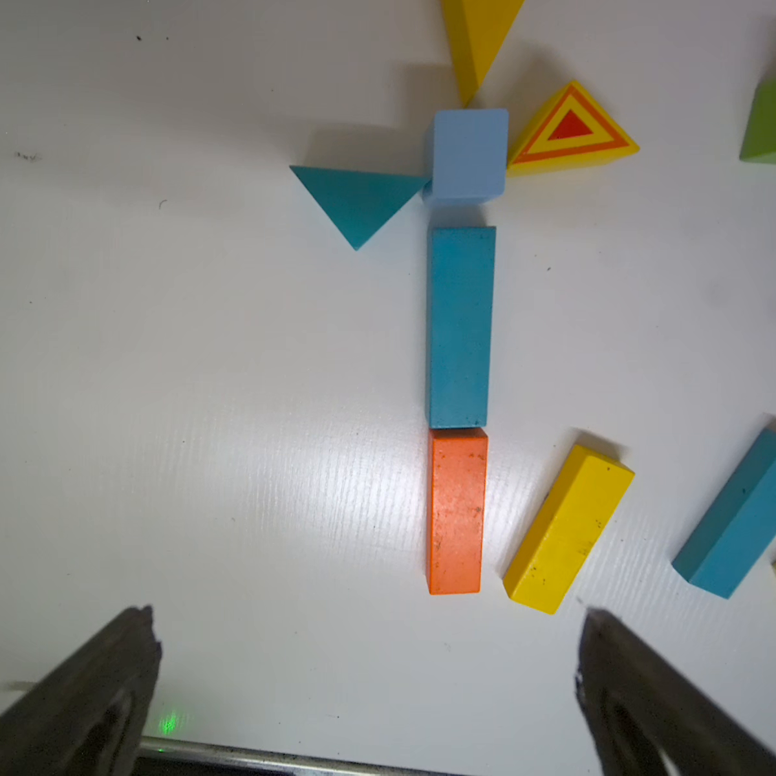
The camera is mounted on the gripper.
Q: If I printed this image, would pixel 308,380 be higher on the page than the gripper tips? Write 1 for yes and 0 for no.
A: 1.
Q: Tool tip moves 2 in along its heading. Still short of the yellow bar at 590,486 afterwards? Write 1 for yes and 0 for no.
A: 1
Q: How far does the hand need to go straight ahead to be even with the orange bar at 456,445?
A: Looks like 12.3 cm.
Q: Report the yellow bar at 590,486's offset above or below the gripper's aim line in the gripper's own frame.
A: Move 6.0 cm down.
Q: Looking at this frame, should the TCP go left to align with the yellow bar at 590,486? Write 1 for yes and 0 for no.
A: 0
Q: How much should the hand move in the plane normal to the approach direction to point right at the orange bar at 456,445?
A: You'd move 4.5 cm right and 3.7 cm down.
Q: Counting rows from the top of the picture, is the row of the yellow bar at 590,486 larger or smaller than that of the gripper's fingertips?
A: The row number is smaller for the yellow bar at 590,486.
